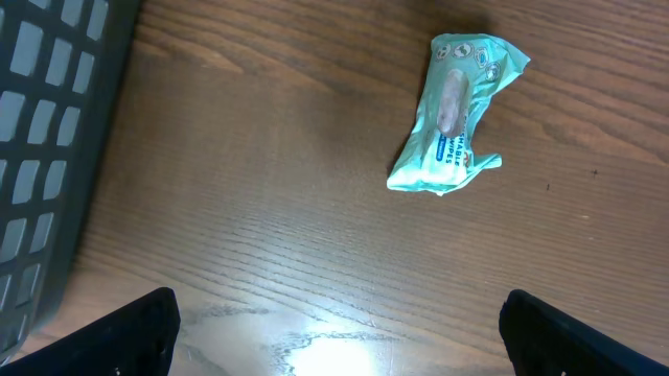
what's the forward distance to the green wipes packet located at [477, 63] from the fingertips along the gripper's axis
Measure in centimeters. Answer in JSON.
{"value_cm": 16.6}
Is the green wipes packet left or right of the robot hand? Answer in JSON.
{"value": "right"}
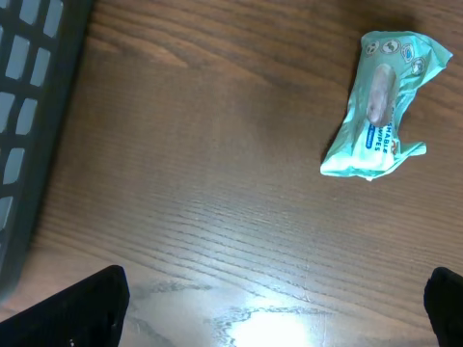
what's the forward distance to the green packet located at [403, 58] from the fingertips along the gripper's axis
Measure in centimeters. Answer in JSON.
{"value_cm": 16.6}
Is the green packet left or right of the robot hand? Answer in JSON.
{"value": "right"}
